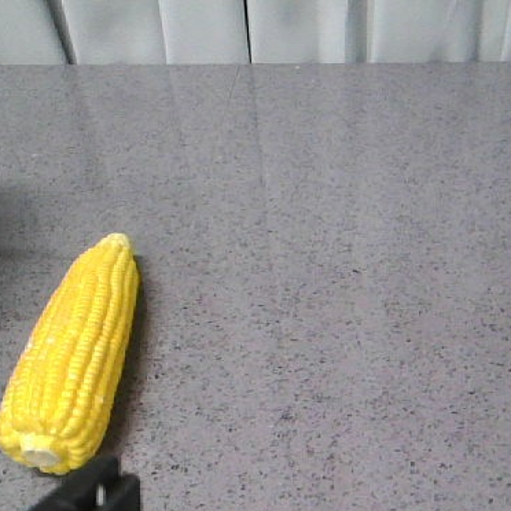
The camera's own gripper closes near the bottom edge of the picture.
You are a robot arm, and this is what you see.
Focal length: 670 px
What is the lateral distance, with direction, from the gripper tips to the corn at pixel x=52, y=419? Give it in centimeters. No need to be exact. left 13
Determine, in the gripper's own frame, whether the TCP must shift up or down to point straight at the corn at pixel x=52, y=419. down
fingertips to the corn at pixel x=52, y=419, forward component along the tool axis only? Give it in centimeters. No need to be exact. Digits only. 18
